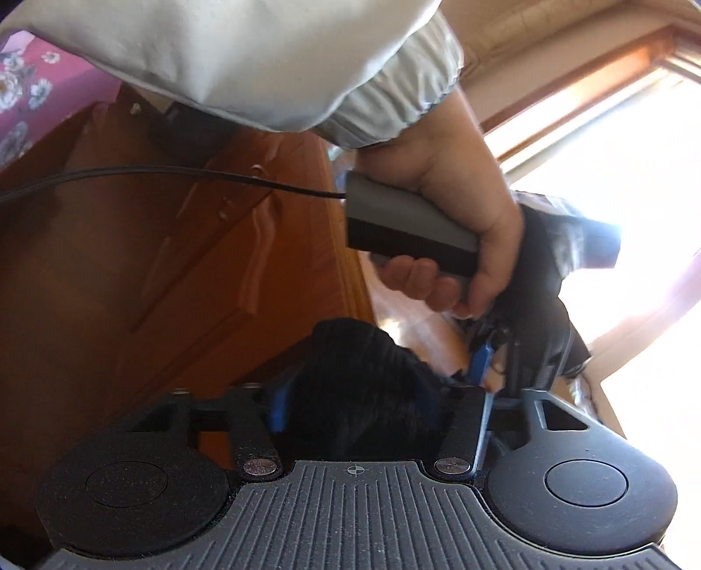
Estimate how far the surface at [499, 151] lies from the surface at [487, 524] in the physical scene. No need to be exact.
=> I get 1.20 metres.
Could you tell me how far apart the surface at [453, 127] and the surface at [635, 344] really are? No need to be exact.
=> roughly 0.64 metres
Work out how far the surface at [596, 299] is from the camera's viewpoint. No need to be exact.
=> Roughly 0.62 metres.
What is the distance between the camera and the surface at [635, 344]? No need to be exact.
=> 0.49 metres from the camera.
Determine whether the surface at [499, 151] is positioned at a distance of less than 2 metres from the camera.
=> Yep.
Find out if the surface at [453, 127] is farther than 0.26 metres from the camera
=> Nope.
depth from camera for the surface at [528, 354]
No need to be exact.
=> That's 0.20 metres.
